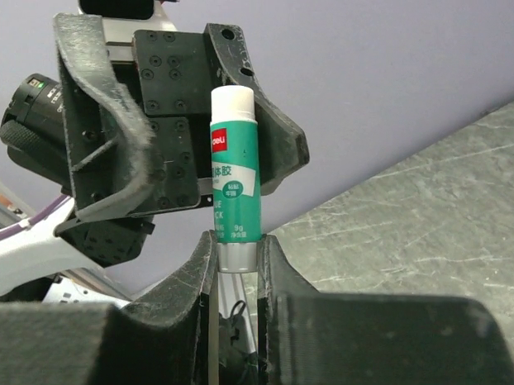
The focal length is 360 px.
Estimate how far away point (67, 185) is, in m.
0.279
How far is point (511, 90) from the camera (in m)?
0.743
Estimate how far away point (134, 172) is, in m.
0.125
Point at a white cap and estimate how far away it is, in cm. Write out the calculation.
Pixel: (232, 97)
Edge pixels: (212, 104), (254, 103)
Apparent size = sqrt((254 - 212)**2 + (104 - 103)**2) = 42 px
Real size ~ 1.7 cm
Distance from the camera = focal length * real size / apparent size = 360 * 1.7 / 42 = 14.6 cm
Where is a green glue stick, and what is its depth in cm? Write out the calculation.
Pixel: (232, 125)
Edge pixels: (232, 85), (239, 272)
Apparent size = sqrt((239 - 232)**2 + (272 - 85)**2) = 187 px
Real size ~ 7.4 cm
Distance from the camera = focal length * real size / apparent size = 360 * 7.4 / 187 = 14.2 cm
